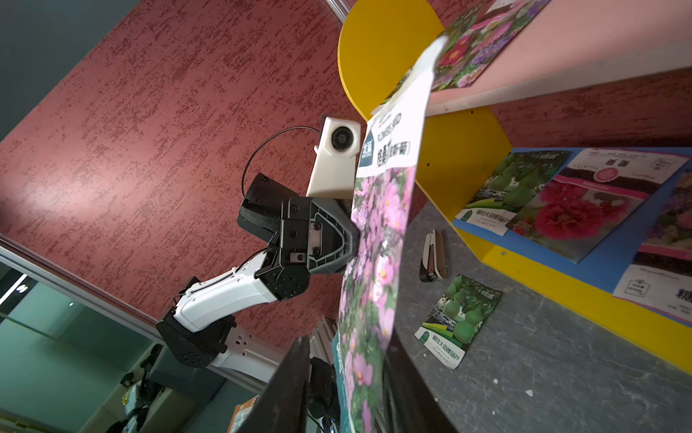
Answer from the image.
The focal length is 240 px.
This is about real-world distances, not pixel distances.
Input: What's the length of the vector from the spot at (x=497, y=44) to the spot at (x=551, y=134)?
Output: 51.3 centimeters
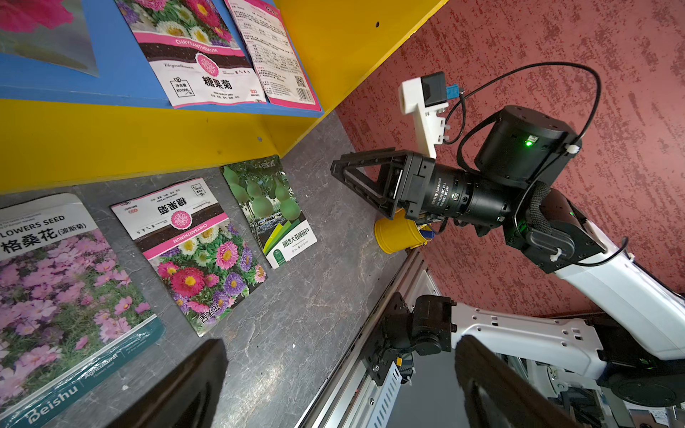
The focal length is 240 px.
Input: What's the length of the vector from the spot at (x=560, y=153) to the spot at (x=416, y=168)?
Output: 13.5 centimeters
